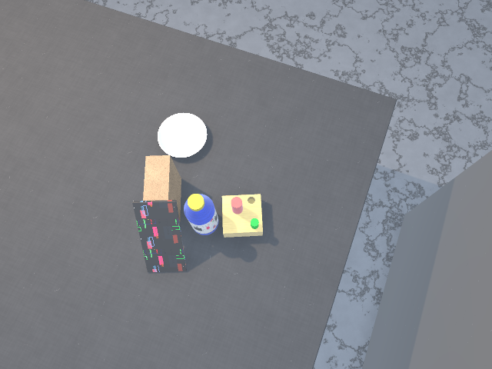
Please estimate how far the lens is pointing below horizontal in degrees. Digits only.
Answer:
71
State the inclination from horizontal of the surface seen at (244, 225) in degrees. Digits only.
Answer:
0
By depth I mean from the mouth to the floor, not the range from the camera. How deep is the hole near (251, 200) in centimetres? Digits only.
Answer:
1.6
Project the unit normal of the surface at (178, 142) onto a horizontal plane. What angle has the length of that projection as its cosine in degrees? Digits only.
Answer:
90
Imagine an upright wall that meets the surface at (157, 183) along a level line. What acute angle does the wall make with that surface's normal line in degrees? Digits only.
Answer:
0
